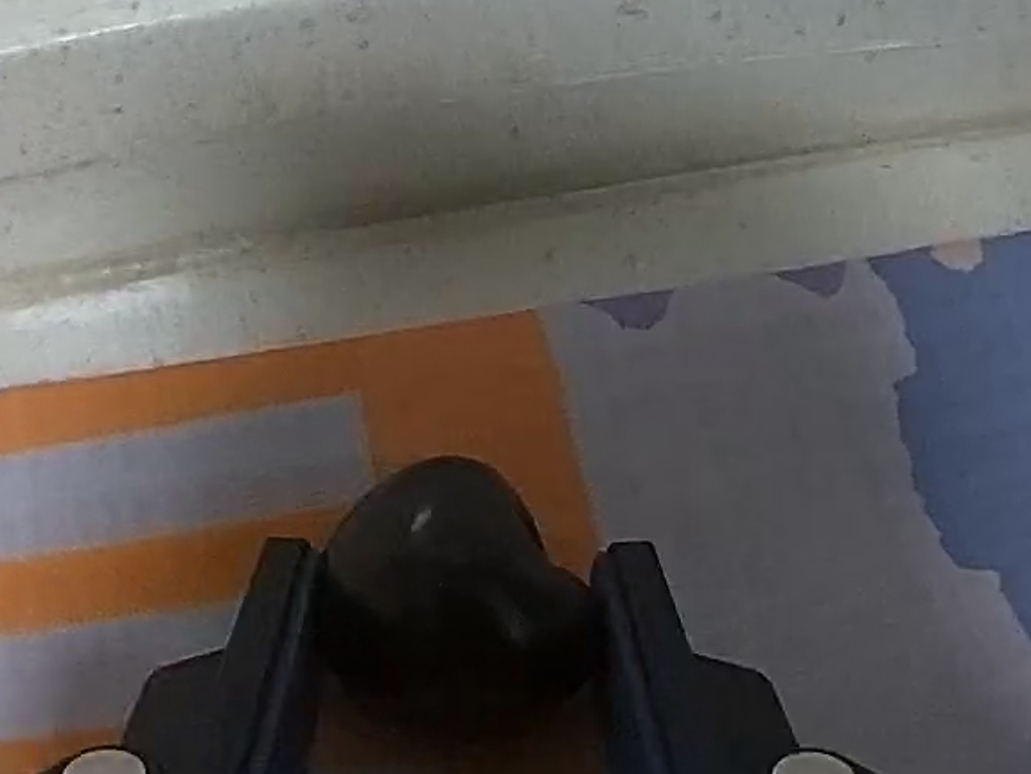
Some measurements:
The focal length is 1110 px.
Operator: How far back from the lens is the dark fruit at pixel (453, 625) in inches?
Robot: ~4.1 inches
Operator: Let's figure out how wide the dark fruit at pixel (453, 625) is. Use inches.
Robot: ~1.0 inches
